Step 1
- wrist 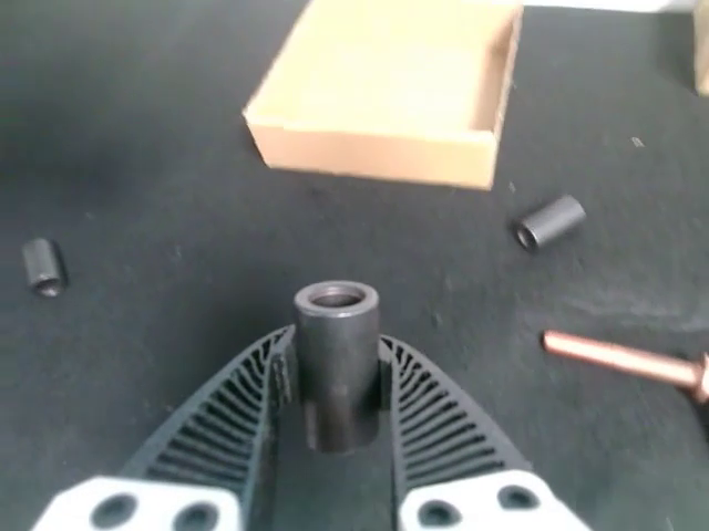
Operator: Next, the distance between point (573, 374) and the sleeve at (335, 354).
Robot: about 17.8 cm
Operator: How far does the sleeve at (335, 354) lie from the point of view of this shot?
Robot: about 11.2 cm
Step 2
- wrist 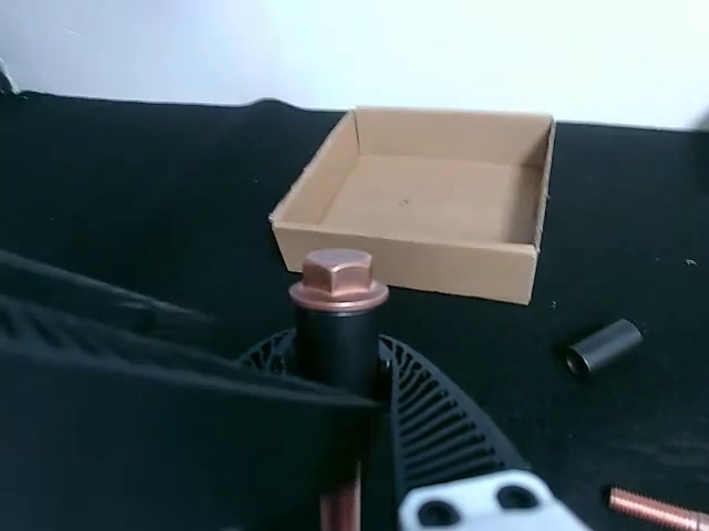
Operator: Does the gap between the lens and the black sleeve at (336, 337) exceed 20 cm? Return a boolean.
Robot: false
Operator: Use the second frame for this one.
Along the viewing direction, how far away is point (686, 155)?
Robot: about 36.5 cm
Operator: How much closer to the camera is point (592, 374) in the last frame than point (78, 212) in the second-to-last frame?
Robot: 11.4 cm
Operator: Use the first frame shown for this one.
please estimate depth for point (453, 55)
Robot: about 37.8 cm
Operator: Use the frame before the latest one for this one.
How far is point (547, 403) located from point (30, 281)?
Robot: about 29.8 cm
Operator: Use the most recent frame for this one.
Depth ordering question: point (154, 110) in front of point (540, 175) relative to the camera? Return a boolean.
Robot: false
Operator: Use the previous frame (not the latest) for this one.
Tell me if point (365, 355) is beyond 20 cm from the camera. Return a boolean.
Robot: false
